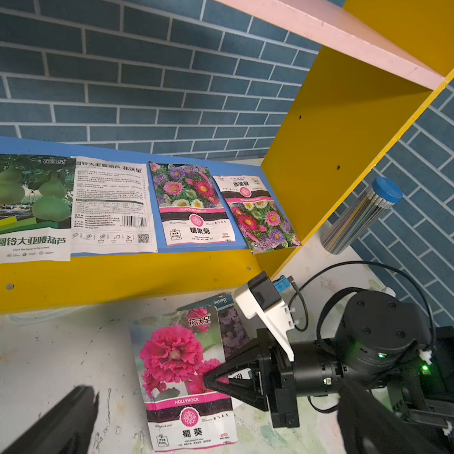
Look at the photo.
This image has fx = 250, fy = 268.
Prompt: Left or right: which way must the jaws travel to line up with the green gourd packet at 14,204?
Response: left

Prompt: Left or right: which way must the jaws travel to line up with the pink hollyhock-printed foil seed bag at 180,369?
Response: left

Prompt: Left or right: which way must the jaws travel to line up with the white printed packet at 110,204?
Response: left

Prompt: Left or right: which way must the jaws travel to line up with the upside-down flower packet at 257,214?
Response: right

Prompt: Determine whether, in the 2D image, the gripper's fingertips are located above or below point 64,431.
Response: Above.

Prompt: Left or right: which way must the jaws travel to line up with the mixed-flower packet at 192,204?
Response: left

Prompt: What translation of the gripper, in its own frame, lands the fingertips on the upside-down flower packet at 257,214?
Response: Right 76 millimeters, down 79 millimeters, forward 376 millimeters.

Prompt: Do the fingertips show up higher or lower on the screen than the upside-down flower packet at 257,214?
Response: Lower.

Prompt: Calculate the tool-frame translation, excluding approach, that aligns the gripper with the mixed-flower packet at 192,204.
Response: Left 38 millimeters, down 49 millimeters.

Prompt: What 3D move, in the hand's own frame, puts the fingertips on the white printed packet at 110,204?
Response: Left 148 millimeters, down 29 millimeters, forward 282 millimeters.

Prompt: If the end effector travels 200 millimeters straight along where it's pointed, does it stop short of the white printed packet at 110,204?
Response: Yes.

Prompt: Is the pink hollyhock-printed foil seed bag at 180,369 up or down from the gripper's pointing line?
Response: Down.

